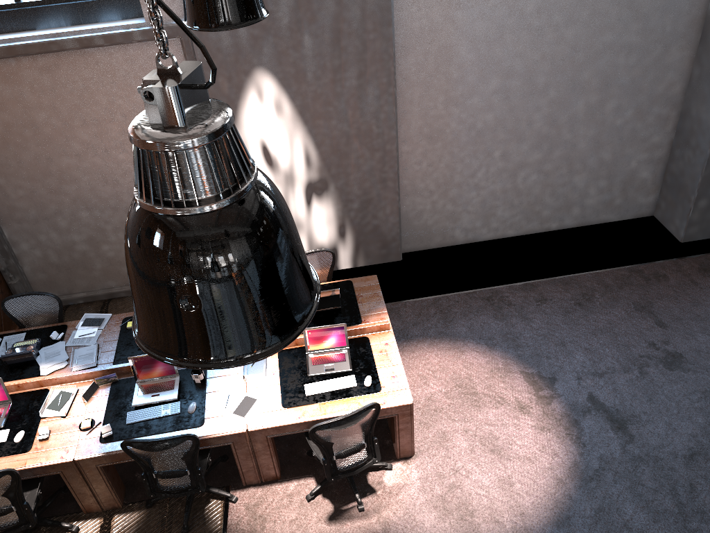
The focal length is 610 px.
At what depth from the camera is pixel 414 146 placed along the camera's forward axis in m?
7.06

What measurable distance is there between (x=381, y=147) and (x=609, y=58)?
2722mm

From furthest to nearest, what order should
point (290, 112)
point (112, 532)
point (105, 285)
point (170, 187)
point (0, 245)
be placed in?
point (105, 285), point (0, 245), point (290, 112), point (112, 532), point (170, 187)

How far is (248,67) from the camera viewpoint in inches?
233

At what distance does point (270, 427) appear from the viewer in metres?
4.97

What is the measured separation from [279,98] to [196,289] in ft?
17.2

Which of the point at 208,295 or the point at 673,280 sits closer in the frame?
the point at 208,295

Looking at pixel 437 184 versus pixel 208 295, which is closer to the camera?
pixel 208 295

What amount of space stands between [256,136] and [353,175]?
1.14m

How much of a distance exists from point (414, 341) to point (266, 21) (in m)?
3.54

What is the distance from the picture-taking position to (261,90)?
239 inches

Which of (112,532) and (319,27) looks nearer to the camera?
(112,532)

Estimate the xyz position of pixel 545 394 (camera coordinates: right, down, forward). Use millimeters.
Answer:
(1838, 1235, 5937)

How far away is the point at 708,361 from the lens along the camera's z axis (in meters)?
6.11

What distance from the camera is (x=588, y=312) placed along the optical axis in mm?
6794

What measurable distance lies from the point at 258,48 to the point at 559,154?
380 centimetres

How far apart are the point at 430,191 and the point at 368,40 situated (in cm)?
213

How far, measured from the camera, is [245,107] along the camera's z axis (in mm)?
6148

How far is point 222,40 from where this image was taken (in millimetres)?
5737

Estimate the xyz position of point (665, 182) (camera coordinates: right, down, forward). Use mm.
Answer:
(3951, -1073, 7830)

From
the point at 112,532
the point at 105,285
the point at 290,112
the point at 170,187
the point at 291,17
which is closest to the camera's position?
the point at 170,187

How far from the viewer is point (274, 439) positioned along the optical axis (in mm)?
5750

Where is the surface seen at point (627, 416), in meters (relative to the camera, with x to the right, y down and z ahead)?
(2.51, 1.38, 5.67)
